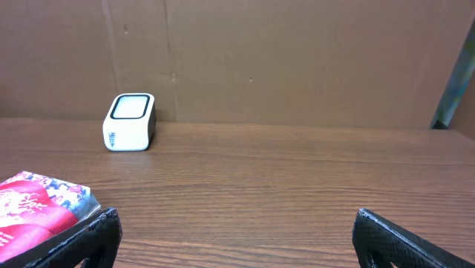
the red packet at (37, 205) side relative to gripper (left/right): left
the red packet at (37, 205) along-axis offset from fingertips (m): 0.140
